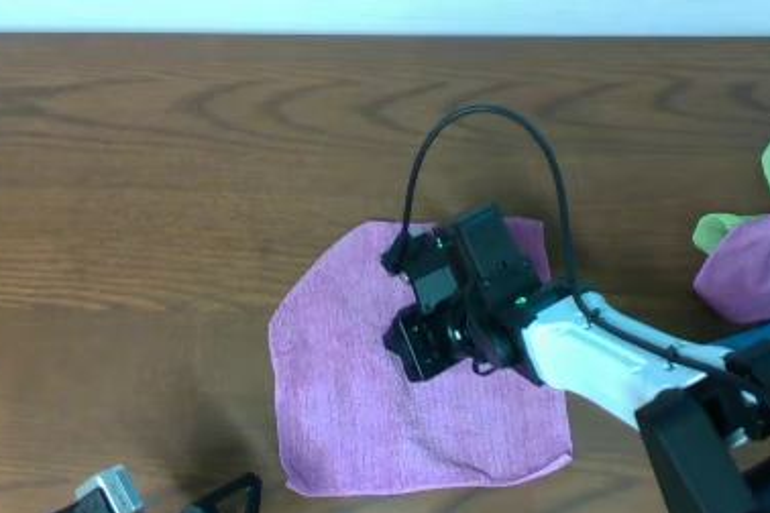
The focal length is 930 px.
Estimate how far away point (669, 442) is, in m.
0.493
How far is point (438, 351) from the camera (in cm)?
83.9
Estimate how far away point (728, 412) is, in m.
0.535
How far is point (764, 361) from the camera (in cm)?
51.2
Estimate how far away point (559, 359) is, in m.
0.652
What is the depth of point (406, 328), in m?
0.826
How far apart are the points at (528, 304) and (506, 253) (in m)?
0.061
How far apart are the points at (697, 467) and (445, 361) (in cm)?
38.2
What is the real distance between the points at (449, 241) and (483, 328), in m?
0.081
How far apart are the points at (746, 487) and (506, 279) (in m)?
0.300
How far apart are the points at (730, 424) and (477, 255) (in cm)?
26.8
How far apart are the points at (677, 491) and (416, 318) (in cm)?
36.8
